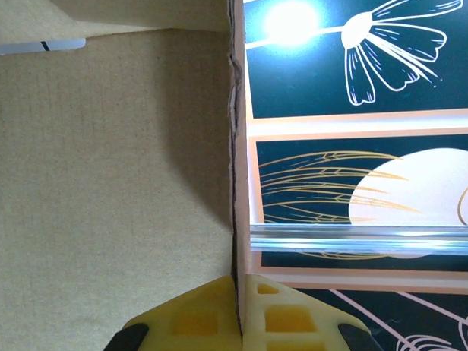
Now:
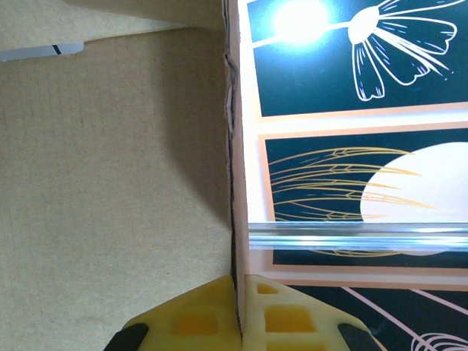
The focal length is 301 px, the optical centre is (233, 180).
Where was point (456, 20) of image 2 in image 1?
[447, 29]
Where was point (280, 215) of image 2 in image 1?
[269, 217]
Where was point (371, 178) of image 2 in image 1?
[360, 182]
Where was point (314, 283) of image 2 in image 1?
[302, 285]
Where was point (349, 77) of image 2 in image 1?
[341, 81]
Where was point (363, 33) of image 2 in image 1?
[356, 38]
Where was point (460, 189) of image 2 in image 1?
[445, 194]
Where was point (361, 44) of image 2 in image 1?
[353, 49]
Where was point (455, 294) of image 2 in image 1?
[438, 296]
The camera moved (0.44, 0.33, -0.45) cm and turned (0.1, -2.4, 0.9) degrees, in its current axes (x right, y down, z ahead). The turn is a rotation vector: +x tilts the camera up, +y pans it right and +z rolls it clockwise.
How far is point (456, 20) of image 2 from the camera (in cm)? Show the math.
In image 1: (447, 29)
Lens distortion: small
Without the rotation = (447, 29) rotated by (-0.1, 2.4, -0.9) degrees = (464, 21)
Disparity in x = 464 - 456 = 8 px, too small to triangulate
Depth by eye ≈ 33.9 cm
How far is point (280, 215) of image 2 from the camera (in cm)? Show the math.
In image 1: (269, 217)
Lens distortion: small
Without the rotation = (269, 217) rotated by (-0.1, 2.4, -0.9) degrees = (282, 217)
Disparity in x = 282 - 280 = 2 px, too small to triangulate
Depth by eye ≈ 61.5 cm
